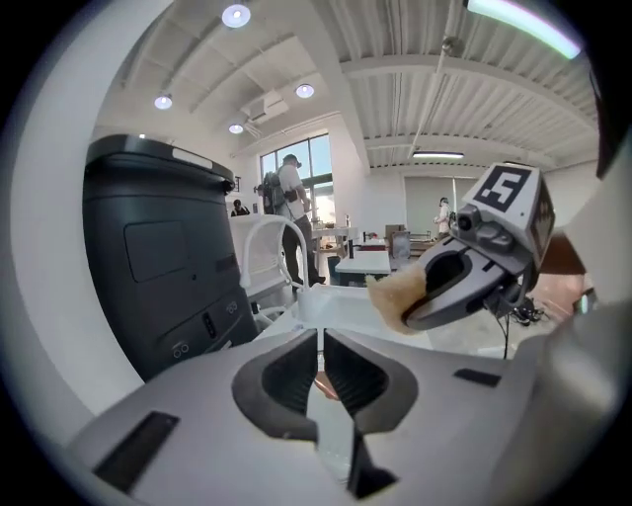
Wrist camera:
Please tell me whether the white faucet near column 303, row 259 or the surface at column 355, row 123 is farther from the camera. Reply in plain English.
The surface at column 355, row 123 is the more distant one.
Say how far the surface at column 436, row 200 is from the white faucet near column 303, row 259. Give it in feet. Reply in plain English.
About 17.8 feet.
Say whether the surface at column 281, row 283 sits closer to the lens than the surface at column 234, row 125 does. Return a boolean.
true
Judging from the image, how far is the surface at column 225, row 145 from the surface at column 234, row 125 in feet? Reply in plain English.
4.3 feet or so.
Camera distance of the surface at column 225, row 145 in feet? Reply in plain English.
Roughly 16.7 feet.
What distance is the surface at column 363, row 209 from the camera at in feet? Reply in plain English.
Maybe 15.4 feet.
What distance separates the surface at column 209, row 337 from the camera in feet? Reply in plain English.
Roughly 1.2 feet.
